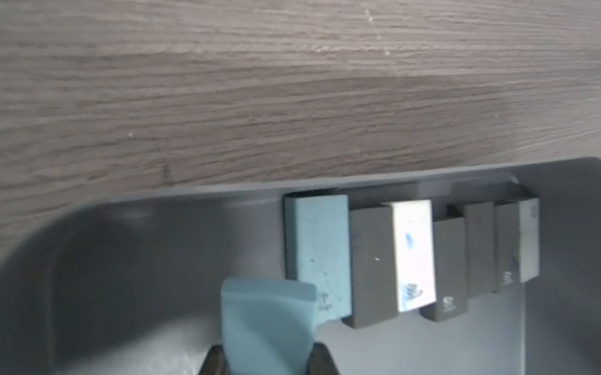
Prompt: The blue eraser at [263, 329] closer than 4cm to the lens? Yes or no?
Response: no

